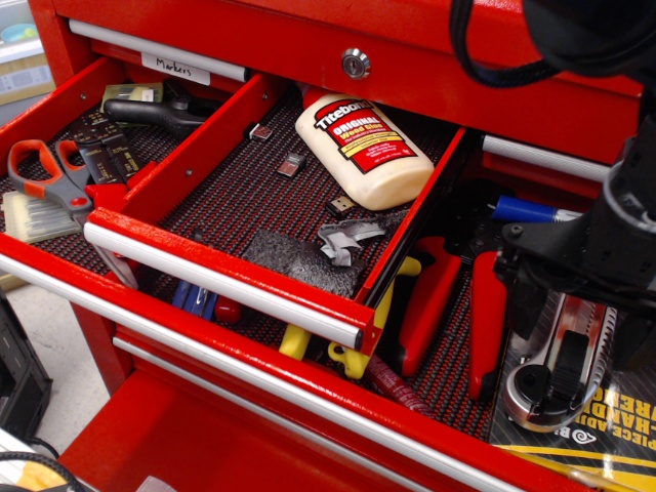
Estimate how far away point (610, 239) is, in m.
0.25
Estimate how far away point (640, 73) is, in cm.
16.4
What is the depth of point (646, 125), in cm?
22.3
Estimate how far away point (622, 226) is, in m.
0.24
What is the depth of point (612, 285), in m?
0.27
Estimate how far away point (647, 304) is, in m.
0.28
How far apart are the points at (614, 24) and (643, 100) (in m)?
0.10
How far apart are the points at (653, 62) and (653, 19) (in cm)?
1.1
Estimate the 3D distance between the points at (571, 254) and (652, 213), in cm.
5.1
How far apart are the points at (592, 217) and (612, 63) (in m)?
0.16
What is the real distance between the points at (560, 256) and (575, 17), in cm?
16.4
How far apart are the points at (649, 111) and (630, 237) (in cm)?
5.0
